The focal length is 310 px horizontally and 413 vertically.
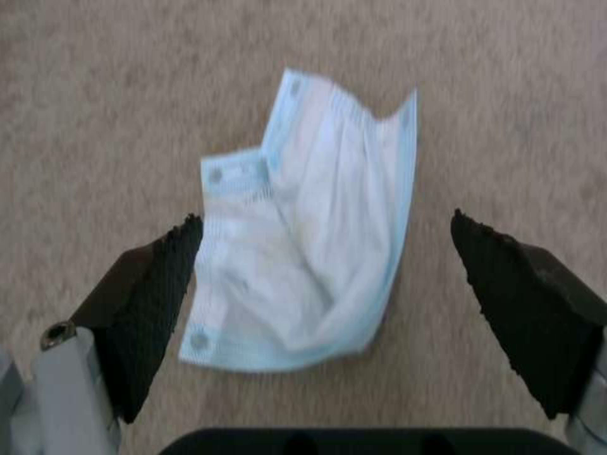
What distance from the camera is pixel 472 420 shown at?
12.2 cm

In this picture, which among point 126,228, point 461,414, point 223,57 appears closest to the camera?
point 461,414

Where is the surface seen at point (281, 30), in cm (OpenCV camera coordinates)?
(-1.6, -10.0, 20.6)

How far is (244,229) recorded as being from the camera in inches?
5.86

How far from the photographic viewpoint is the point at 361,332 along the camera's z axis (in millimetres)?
122

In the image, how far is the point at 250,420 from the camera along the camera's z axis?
127 mm

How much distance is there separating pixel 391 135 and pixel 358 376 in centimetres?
8.4

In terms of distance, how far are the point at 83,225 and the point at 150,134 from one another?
0.052 m

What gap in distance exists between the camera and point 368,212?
13.3 centimetres

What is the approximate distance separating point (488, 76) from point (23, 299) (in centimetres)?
26.5

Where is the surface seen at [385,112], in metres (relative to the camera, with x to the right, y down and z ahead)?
(0.046, -0.050, 0.177)

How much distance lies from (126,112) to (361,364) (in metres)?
0.176

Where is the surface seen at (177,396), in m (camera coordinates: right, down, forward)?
(-0.054, 0.054, 0.131)

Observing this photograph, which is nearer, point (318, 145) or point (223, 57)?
point (318, 145)

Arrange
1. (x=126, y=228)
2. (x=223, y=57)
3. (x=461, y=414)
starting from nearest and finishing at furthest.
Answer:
(x=461, y=414)
(x=126, y=228)
(x=223, y=57)

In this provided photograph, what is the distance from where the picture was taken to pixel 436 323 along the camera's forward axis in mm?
136

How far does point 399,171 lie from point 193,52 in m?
0.151

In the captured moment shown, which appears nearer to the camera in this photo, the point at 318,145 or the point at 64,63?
the point at 318,145

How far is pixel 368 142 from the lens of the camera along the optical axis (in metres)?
0.143

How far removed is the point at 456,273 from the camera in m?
0.143

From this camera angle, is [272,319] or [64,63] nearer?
[272,319]

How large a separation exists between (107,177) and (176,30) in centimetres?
9.5

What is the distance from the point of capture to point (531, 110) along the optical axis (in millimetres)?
170
